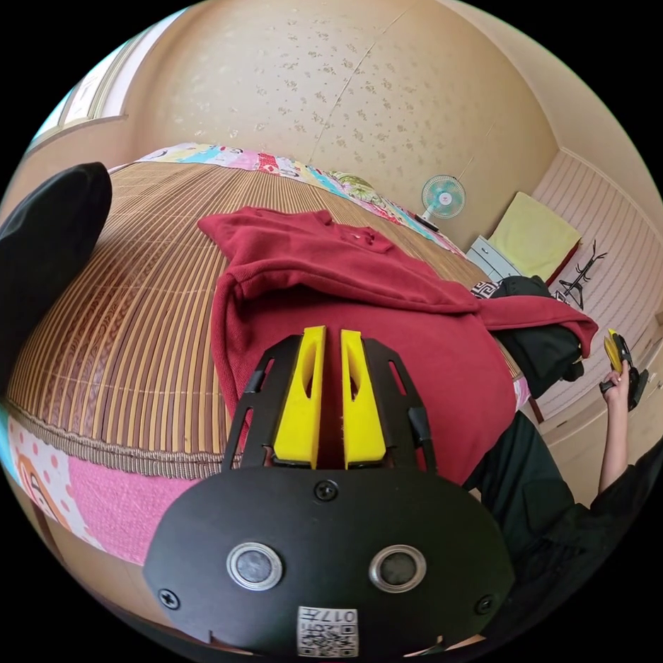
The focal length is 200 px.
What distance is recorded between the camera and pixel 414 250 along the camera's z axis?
72.5 cm

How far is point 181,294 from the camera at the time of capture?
170 mm

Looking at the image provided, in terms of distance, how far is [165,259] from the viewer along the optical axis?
189 mm

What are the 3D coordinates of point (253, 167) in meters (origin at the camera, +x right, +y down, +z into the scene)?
(-0.380, -0.794, 0.729)

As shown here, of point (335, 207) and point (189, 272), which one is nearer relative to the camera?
point (189, 272)

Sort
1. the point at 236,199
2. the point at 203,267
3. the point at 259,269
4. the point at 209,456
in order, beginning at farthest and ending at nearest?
the point at 236,199 → the point at 203,267 → the point at 259,269 → the point at 209,456

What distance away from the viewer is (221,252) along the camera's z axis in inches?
9.25

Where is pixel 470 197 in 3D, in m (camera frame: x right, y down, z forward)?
(1.640, -1.615, 1.699)

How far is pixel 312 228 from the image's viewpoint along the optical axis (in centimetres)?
36.0

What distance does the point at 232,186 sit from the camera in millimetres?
447

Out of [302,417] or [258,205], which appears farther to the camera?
[258,205]

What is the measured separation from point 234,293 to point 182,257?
5.42 inches

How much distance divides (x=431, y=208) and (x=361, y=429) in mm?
2127

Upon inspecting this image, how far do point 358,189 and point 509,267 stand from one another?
2035 millimetres

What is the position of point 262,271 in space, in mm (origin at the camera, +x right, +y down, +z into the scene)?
(-57, -50, 156)

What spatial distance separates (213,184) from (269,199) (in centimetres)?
18.4

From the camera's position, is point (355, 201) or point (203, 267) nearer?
point (203, 267)

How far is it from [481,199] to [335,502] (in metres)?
3.035

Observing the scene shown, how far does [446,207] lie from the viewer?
1.461 metres

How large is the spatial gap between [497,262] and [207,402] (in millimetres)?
2948

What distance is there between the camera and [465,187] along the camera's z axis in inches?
62.96

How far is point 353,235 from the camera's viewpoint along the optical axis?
1.420 ft

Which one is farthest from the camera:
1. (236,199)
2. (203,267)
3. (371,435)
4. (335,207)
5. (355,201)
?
(355,201)
